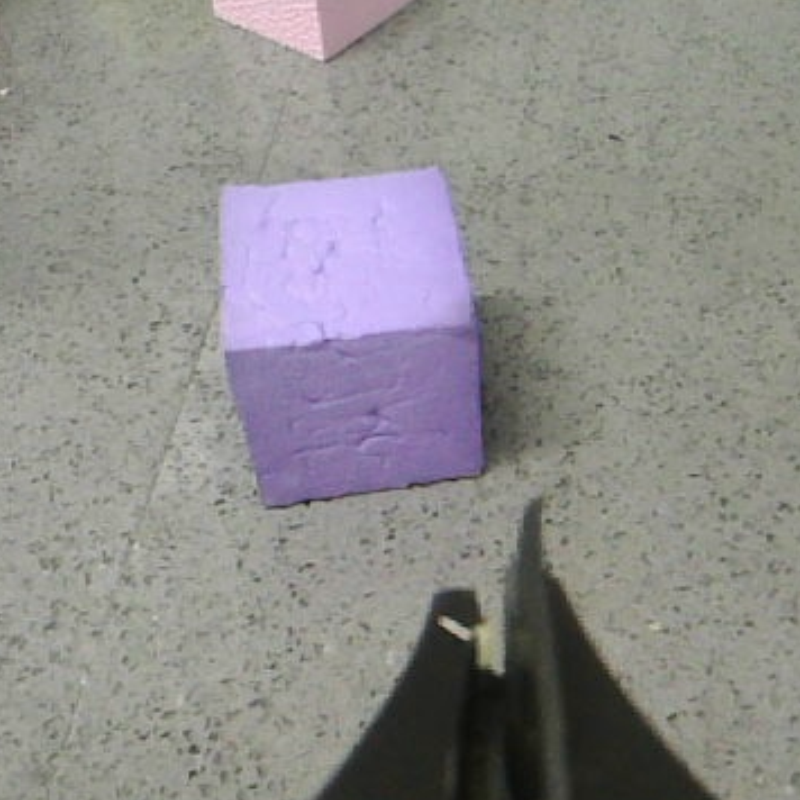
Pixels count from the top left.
the purple cube at pixel (349, 324) width (real): 2.2 in
the purple cube at pixel (349, 324) span: 3.2 in
the purple cube at pixel (349, 324) distance from viewpoint: 10.0 in
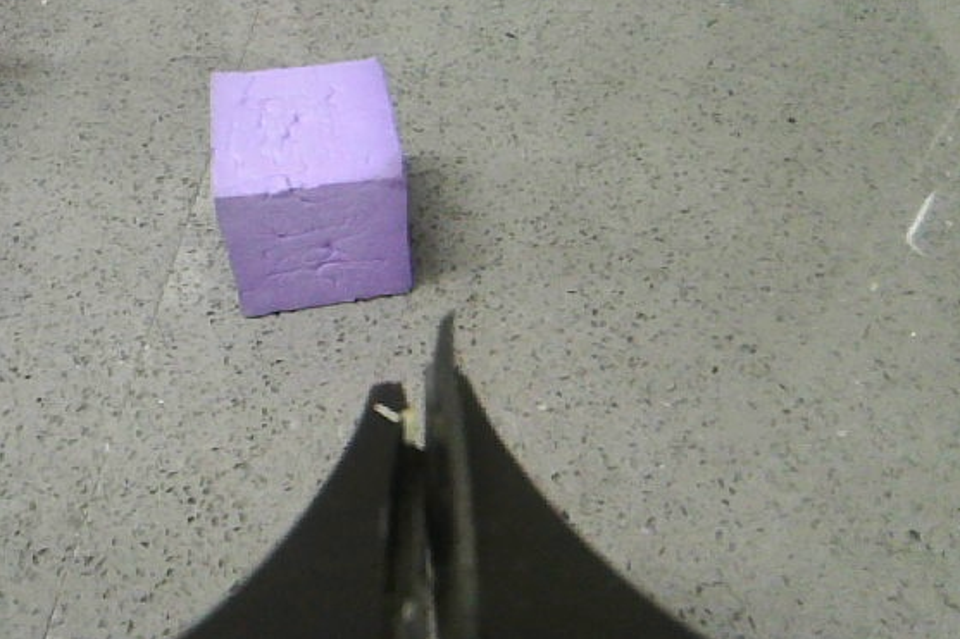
the purple cube at pixel (311, 188) distance from viewpoint: 10.0 in
